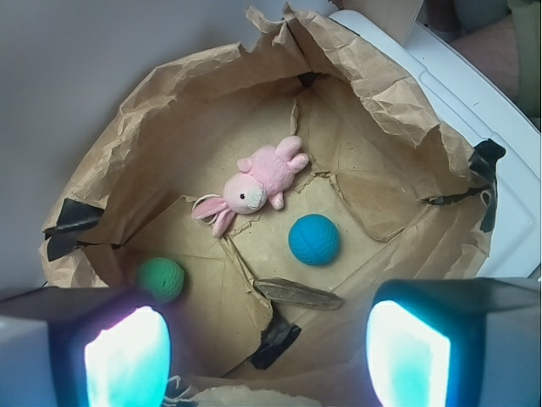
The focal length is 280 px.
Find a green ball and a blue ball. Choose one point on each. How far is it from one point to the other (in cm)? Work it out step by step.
Green ball: at (162, 278), depth ≈ 23.3 cm
Blue ball: at (313, 240), depth ≈ 20.8 cm
Difference in the image plane ≈ 12.7 cm
Depth difference = 23.3 - 20.8 = 2.5 cm
Distance = √(difference in the image plane² + depth difference²) = √(12.7² + 2.5²) = 12.9 cm
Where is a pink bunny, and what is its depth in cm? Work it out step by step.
Position in the image: (258, 186)
Edges: (192, 217), (308, 159)
Span in pixels = √((308 - 192)² + (217 - 159)²) = 130 px
Actual span ≈ 10.8 cm
Distance from the camera = focal length × actual span / span in pixels = 280 × 10.8 / 130 = 23.3 cm
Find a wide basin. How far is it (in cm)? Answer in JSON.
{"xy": [464, 102], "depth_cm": 23.5}
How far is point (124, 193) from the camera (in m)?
0.23
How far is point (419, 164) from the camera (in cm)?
21.5
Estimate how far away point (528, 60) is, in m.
0.30
